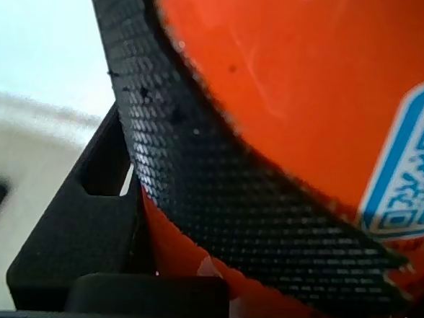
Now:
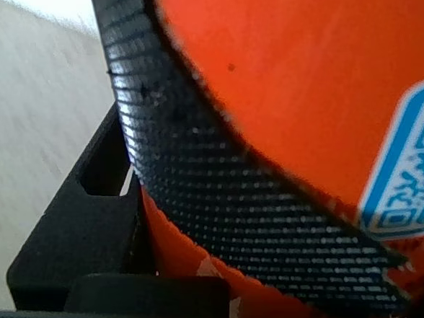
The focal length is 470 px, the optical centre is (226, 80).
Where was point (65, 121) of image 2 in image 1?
hidden
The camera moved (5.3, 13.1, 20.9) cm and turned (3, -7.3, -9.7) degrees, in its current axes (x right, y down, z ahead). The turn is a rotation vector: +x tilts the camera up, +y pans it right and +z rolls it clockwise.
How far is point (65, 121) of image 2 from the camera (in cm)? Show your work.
In image 1: hidden, so can't triangulate
Depth by eye ~ 21.0 cm
